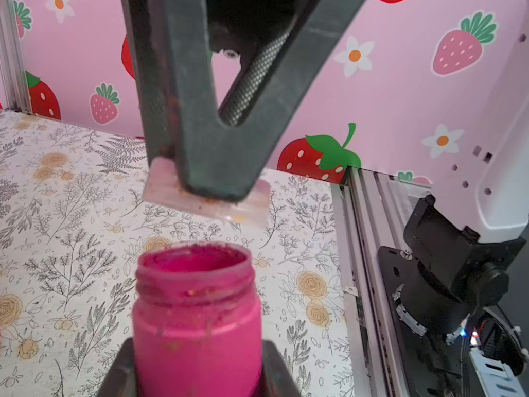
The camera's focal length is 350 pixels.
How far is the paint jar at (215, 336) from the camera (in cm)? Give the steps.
Actual size ≈ 2.7 cm
Opposite edges: (134, 341), (261, 334)
Size in pixels = √((261 − 134)² + (341 − 334)²) = 127 px
Depth = focal length × actual size / size in pixels = 350 × 2.7 / 127 = 7.4 cm
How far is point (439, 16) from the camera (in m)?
0.505
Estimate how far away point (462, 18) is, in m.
0.501
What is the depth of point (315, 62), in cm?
8.2
